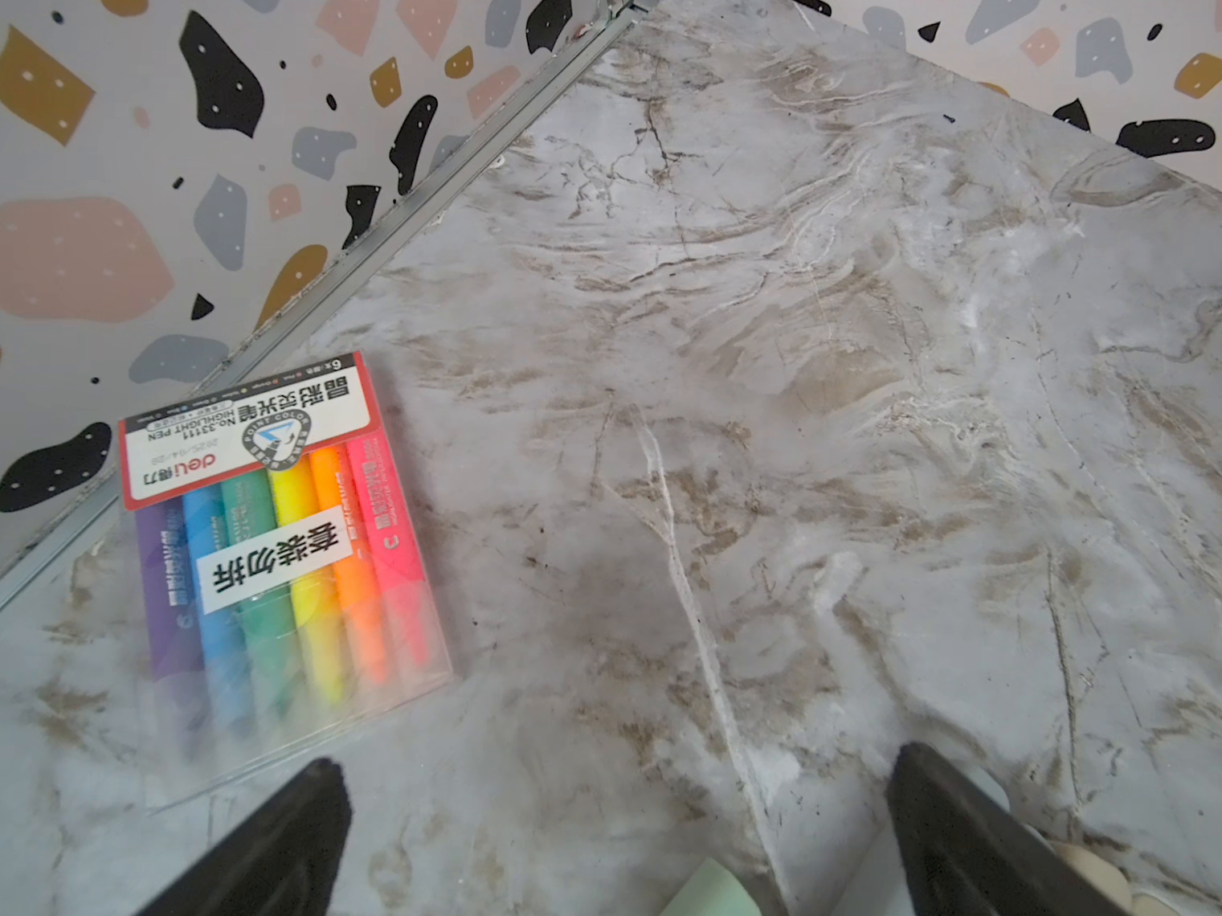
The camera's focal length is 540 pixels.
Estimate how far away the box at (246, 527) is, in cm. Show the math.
Real size ≈ 13.2 cm
Opposite edges: (208, 396), (310, 743)
Apparent size = √((310 - 208)² + (743 - 396)²) = 362 px
Depth = focal length · real size / apparent size = 540 · 13.2 / 362 = 19.7 cm
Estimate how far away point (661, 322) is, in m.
0.27
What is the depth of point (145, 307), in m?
0.25
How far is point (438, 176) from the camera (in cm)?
36.4
